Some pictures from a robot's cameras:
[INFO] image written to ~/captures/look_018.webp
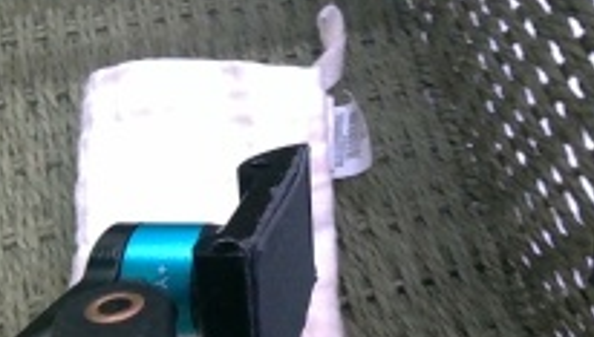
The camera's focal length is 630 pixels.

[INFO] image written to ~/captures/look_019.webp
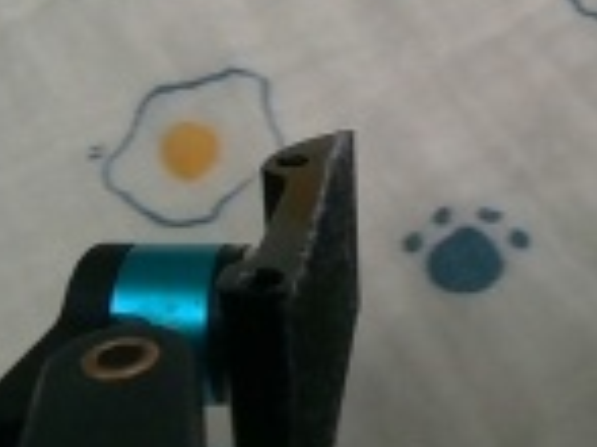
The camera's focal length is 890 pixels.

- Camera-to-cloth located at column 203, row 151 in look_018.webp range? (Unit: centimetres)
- approximately 20.5 cm
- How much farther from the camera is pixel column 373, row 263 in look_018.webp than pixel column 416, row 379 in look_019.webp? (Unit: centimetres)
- 9.2 cm
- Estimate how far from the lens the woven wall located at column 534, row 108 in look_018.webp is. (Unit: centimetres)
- approximately 17.7 cm
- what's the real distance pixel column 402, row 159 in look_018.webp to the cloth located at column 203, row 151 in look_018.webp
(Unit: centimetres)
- approximately 7.4 cm
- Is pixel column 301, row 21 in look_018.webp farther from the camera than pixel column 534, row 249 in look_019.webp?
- yes
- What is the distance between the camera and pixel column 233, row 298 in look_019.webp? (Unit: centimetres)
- approximately 7.1 cm
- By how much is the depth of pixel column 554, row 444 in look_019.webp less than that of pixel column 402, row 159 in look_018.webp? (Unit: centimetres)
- 12.0 cm
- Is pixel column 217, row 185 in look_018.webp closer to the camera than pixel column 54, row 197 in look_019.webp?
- no
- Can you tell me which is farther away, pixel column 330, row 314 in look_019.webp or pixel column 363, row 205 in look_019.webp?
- pixel column 363, row 205 in look_019.webp
